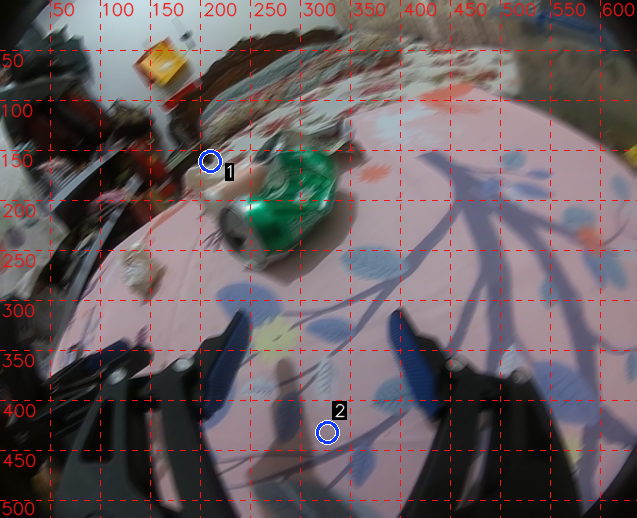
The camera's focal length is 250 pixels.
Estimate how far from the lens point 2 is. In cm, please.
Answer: It's roughly 10 cm from the lens.
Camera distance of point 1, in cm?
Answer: About 167 cm from the camera.
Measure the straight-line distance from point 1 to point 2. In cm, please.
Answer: Just about 196 cm.
